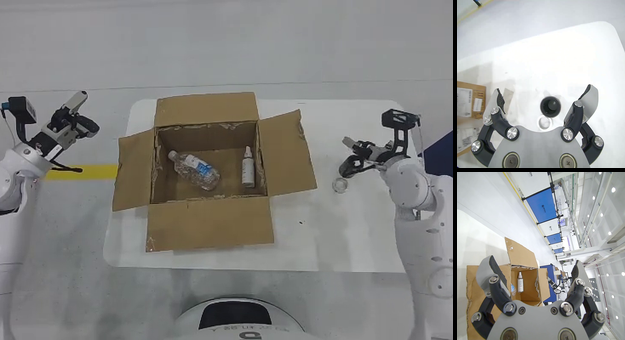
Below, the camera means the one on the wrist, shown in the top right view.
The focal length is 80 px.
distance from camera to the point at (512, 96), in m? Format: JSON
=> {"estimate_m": 0.299}
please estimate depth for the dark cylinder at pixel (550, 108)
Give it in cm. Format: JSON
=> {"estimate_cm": 19.9}
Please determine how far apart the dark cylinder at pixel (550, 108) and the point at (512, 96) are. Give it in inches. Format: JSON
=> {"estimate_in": 6.6}
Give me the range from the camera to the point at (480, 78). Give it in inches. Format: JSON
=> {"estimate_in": 14.5}
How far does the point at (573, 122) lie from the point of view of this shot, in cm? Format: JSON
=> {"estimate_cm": 6.4}
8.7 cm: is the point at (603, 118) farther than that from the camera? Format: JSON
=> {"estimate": true}
